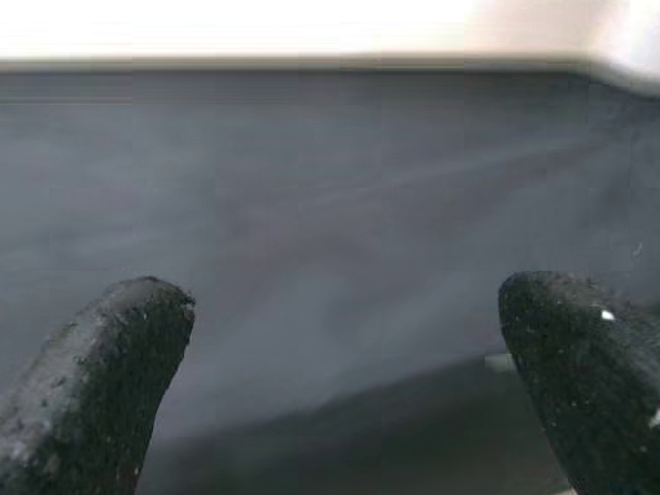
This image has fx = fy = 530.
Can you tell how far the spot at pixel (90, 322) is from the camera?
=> That's 7.4cm.
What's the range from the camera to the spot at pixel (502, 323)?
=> I'd say 10.8cm.
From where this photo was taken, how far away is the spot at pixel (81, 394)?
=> About 6.3cm from the camera.
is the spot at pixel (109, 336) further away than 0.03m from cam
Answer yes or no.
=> Yes
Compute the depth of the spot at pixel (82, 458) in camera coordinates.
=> Depth: 6.2cm.
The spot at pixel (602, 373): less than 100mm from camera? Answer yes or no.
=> Yes
